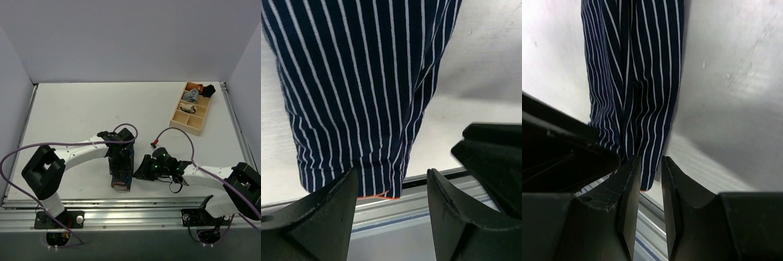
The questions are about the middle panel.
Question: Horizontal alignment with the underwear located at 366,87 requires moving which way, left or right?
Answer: Left

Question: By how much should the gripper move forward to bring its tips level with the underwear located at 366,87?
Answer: 24 mm

